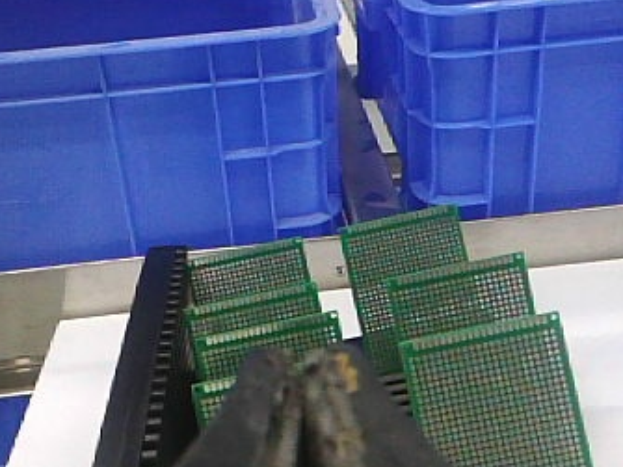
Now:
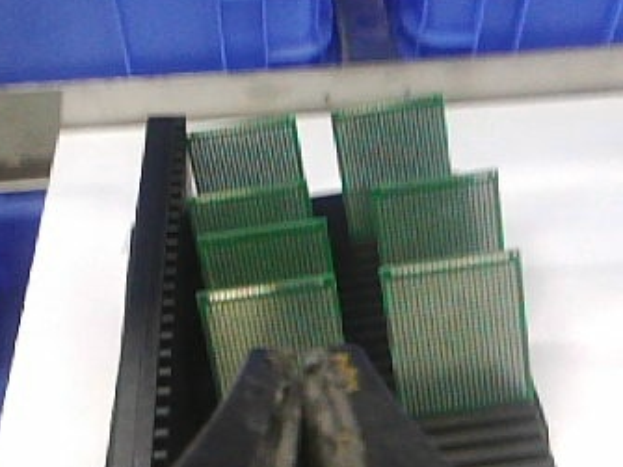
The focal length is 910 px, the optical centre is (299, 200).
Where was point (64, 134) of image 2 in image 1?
[63, 323]
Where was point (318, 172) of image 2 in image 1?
hidden
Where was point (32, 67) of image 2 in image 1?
[34, 250]
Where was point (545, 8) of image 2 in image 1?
[556, 164]
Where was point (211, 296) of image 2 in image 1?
[207, 388]
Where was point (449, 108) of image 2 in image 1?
hidden
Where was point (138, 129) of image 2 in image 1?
hidden
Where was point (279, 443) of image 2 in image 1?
on the gripper
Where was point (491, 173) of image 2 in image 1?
[517, 256]
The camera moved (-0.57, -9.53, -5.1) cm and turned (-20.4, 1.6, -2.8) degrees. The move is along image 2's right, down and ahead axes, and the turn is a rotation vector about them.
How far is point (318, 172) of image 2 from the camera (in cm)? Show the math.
Same point in image 1: hidden, so can't triangulate
Depth by eye ~ 58.8 cm
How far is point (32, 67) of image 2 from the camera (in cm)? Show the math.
Same point in image 1: (34, 250)
Lens distortion: small
Corrected for the turn = (34, 250) rotated by (20.4, -1.6, 2.8) degrees = (-2, -98)
Shift in y = -98 - 67 = -165 px
Pixels from centre = -98 - 200 = -298 px
Depth = (focal length * move down - pixels from centre * move ahead) / shift = (910 * (-9.53) - (-298) * (-5.1)) / (-165) = (-8672.3 - 1519.8) / (-165) = -10192.1 / (-165) = 61.8 cm
